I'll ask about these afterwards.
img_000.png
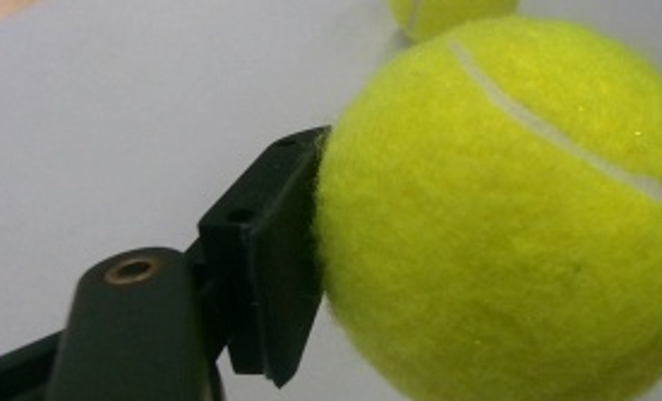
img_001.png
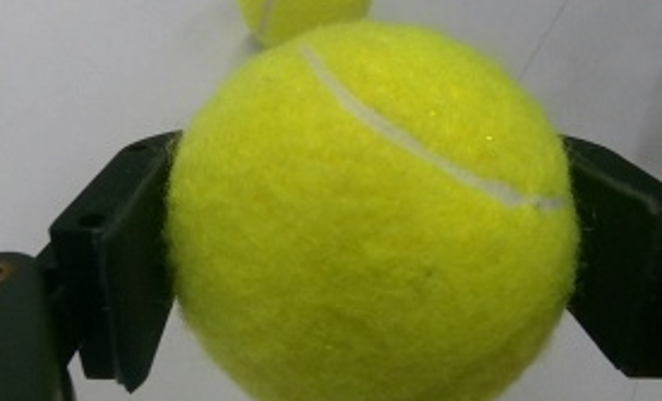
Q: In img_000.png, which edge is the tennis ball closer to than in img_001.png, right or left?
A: Right.
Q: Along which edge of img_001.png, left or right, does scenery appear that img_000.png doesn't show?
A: Right.
